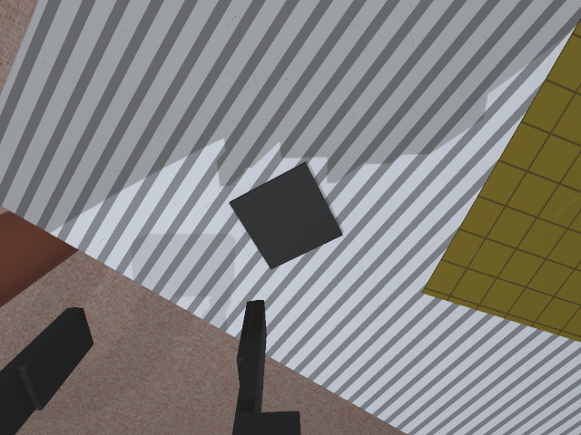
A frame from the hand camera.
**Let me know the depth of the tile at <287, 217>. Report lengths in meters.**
0.228

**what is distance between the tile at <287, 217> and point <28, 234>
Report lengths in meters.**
0.334

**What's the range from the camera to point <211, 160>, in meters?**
0.217

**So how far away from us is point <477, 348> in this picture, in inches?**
10.9

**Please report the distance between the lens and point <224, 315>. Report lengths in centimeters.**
26.2

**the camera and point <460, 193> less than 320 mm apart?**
yes

